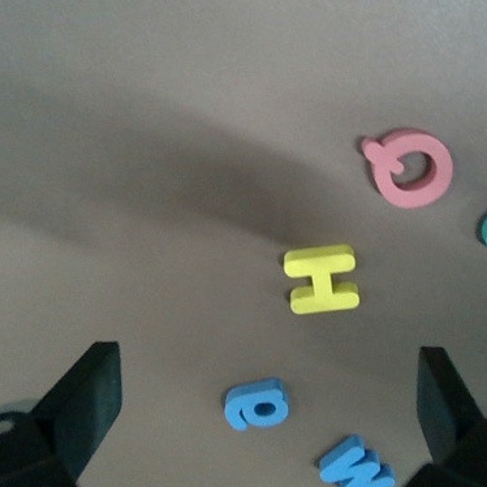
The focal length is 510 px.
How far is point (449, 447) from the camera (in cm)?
11.6
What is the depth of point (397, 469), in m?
0.284
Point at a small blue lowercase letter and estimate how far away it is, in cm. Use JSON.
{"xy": [257, 404], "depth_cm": 26.2}
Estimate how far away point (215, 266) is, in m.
0.231
